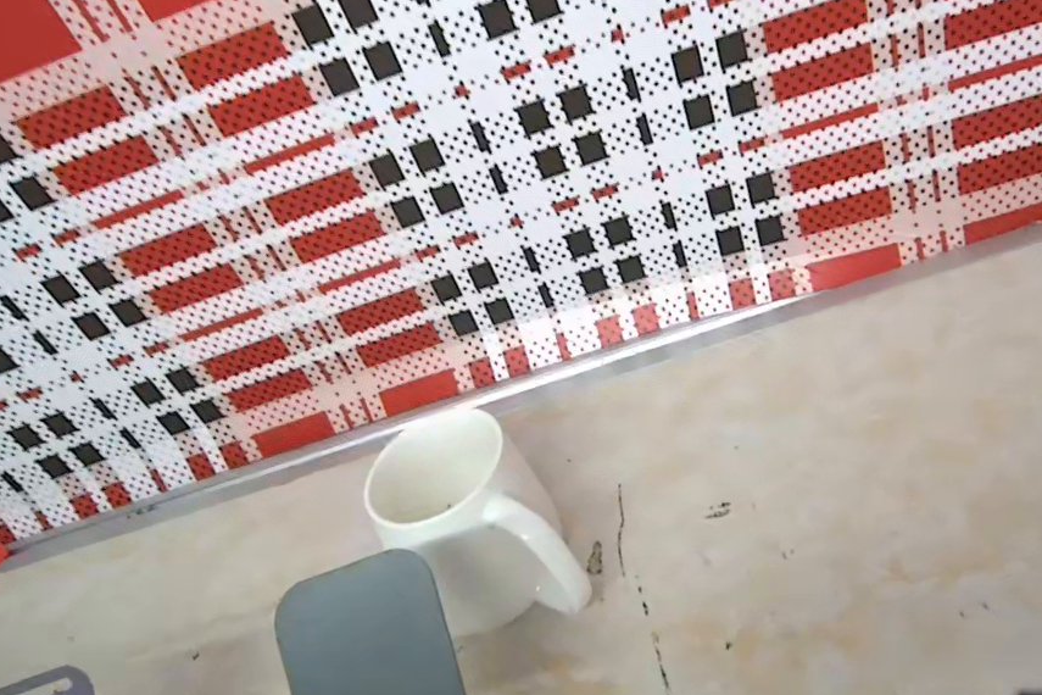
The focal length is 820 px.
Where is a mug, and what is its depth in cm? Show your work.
Pixel: (460, 524)
Opposite edges: (402, 429), (528, 606)
Span in pixels = sqrt((528 - 402)^2 + (606 - 429)^2) = 217 px
Physical span ≈ 11.6 cm
Distance from the camera = focal length * physical span / span in pixels = 820 * 11.6 / 217 = 43.8 cm
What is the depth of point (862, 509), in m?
0.44
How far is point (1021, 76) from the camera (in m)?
0.55
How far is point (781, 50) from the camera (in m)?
0.54
